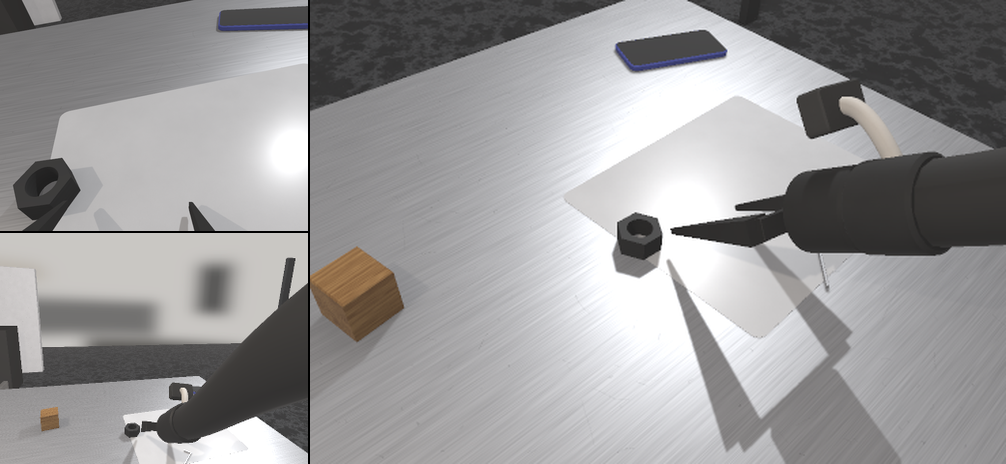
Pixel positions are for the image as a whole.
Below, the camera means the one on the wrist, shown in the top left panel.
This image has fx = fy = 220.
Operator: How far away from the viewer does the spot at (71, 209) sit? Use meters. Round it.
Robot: ~0.17m
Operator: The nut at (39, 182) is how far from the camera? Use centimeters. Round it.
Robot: ~18cm
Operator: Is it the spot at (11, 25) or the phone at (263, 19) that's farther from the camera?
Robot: the spot at (11, 25)
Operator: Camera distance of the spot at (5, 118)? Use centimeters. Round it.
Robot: ~26cm
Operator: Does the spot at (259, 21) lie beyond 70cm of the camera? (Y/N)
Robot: N
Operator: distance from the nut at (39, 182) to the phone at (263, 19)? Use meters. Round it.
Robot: ~0.37m
